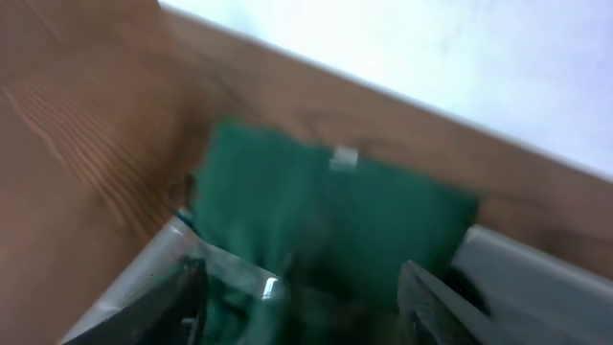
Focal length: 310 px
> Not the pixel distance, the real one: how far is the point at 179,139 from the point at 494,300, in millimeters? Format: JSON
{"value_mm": 389}
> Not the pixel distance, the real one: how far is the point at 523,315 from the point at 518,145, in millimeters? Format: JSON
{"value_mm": 246}
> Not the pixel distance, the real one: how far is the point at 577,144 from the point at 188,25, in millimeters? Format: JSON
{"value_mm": 636}
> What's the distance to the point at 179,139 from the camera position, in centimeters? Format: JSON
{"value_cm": 42.2}
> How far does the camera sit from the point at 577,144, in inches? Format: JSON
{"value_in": 12.1}
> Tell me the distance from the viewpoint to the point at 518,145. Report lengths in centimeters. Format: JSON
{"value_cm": 35.1}
